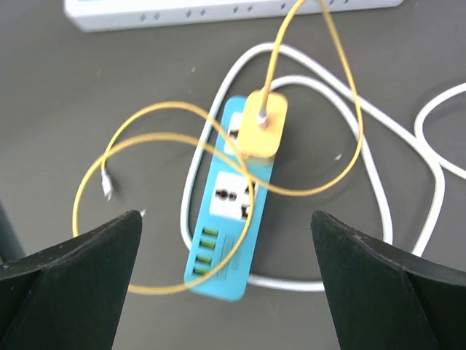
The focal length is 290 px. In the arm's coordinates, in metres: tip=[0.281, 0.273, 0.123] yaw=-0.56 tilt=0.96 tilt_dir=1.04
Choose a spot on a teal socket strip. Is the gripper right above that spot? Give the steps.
Teal socket strip: pixel (226, 244)
Where the gripper would land: (231, 211)
Gap right in the image ≈ -0.003 m
Gap up in the image ≈ -0.025 m
Image right, in the arm's axes = (cos(yaw), sin(yaw)) = (cos(-0.56), sin(-0.56)) = (0.847, -0.531)
Image up, in the arm's axes = (-sin(yaw), cos(yaw)) = (0.531, 0.847)
Move = gap right × image right + gap up × image up = -0.003 × (0.847, -0.531) + (-0.025) × (0.531, 0.847) = (-0.016, -0.020) m
Target = tip + move = (0.281, 0.273) + (-0.016, -0.020) = (0.265, 0.253) m
Length of the move = √((-0.016)² + (-0.020)²) = 0.026 m
Lined up (within 0.02 m)? 0.026 ≥ 0.02, so no
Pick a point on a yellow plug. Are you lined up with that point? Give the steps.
Yellow plug: pixel (263, 126)
Where the gripper would land: (231, 211)
Gap right in the image ≈ 0.021 m
Gap up in the image ≈ 0.055 m
Image right, in the arm's axes = (cos(yaw), sin(yaw)) = (cos(-0.56), sin(-0.56)) = (0.847, -0.531)
Image up, in the arm's axes = (-sin(yaw), cos(yaw)) = (0.531, 0.847)
Move = gap right × image right + gap up × image up = 0.021 × (0.847, -0.531) + 0.055 × (0.531, 0.847) = (0.047, 0.035) m
Target = tip + move = (0.281, 0.273) + (0.047, 0.035) = (0.328, 0.308) m
Length of the move = √(0.047² + 0.035²) = 0.059 m
Lined up (within 0.02 m)? 0.059 ≥ 0.02, so no
